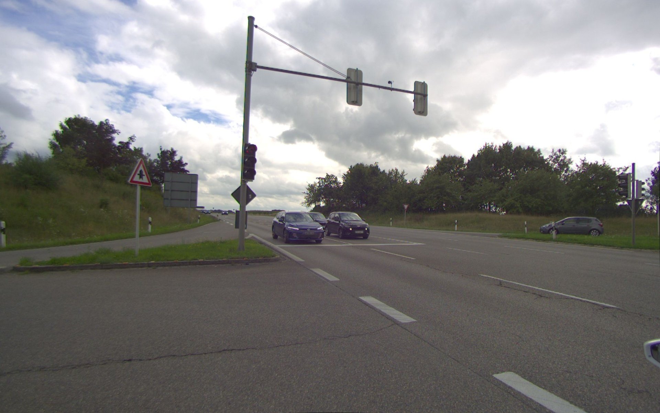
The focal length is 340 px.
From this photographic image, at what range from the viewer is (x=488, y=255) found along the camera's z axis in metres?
11.9

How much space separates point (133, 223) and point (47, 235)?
25.9ft

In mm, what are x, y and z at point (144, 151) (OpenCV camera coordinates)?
(-33294, -9802, 60013)

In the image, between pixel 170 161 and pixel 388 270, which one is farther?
pixel 170 161

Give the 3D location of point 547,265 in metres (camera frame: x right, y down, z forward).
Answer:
(6.09, 1.53, 9.61)

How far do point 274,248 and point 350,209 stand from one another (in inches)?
2111

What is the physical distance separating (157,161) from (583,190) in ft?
182

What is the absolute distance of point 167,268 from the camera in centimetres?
821

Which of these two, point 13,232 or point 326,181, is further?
point 326,181

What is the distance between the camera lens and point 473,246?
564 inches

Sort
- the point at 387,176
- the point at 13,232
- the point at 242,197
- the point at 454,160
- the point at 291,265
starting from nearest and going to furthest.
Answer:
1. the point at 291,265
2. the point at 242,197
3. the point at 13,232
4. the point at 454,160
5. the point at 387,176

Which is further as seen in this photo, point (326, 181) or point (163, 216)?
point (326, 181)

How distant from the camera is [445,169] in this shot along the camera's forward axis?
199 feet

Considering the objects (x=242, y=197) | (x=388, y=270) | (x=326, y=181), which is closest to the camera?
(x=388, y=270)

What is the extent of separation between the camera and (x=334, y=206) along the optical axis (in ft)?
238

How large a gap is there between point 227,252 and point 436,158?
58177mm

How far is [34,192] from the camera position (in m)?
20.7

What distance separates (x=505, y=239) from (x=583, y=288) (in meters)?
12.5

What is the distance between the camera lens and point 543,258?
11.0 metres

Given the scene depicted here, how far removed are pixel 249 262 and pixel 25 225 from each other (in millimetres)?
16311

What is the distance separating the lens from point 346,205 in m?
70.3

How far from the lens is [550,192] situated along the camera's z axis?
42188 millimetres

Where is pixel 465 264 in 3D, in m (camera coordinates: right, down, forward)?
(3.76, 1.50, 9.55)
